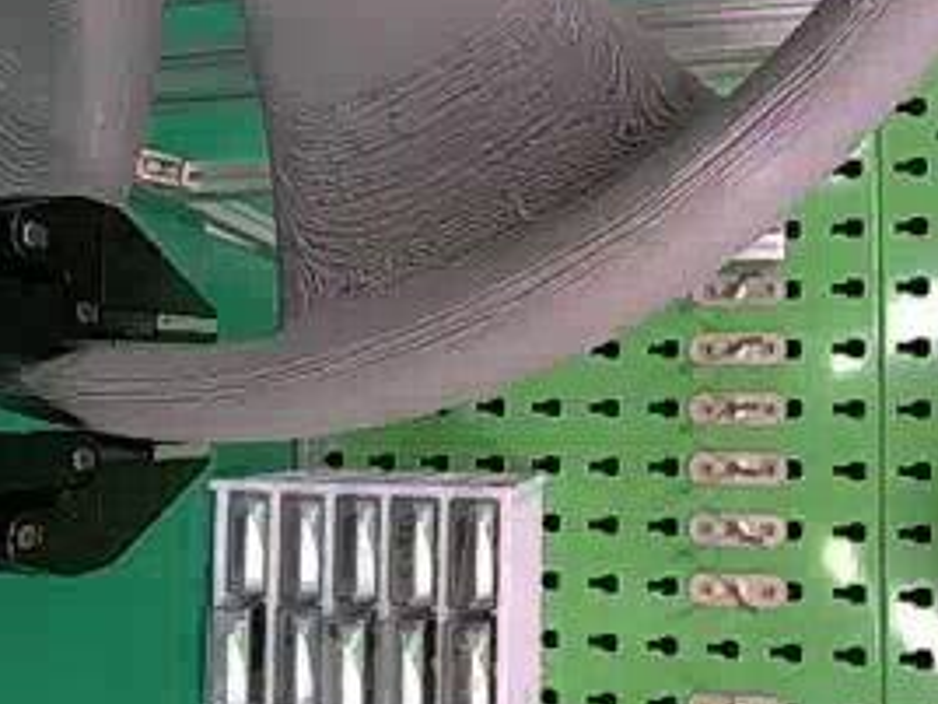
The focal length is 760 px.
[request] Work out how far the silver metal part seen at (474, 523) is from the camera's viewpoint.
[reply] ~505mm
